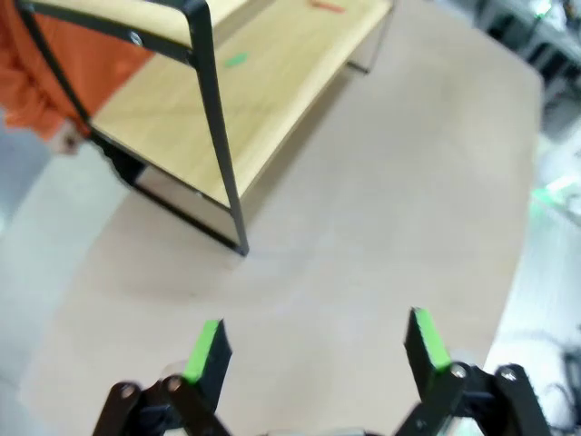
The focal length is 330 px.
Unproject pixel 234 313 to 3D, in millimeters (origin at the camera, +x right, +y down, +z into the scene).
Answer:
(-72, 117, 410)

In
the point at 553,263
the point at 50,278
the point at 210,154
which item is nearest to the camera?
the point at 210,154

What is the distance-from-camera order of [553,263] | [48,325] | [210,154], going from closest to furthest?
[210,154] → [48,325] → [553,263]

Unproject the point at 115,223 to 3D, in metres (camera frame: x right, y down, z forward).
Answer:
(-0.255, 0.001, 0.435)

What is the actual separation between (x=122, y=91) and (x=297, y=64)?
0.204 metres

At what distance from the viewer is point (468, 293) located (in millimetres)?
442

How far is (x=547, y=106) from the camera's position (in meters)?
1.828

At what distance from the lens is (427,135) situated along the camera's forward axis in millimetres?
528

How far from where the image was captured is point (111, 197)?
134.0 cm

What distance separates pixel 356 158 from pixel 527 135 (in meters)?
0.424

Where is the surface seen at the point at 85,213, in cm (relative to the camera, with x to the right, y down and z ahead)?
(-93.7, -4.2, 130.6)

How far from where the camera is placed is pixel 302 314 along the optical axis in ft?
1.366

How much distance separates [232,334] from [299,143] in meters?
0.299

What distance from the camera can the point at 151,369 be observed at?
37.4 cm

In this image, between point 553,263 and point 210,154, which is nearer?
point 210,154

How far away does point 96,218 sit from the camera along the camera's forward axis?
1.303 meters

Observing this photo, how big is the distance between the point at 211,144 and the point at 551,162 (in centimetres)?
83.1

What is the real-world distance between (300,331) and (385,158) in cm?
29.4

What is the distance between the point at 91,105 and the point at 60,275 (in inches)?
41.08

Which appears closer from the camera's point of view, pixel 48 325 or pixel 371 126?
pixel 48 325

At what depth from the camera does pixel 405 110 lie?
0.543 meters

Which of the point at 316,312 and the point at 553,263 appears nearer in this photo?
the point at 316,312

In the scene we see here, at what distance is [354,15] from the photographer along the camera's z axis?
0.391 meters
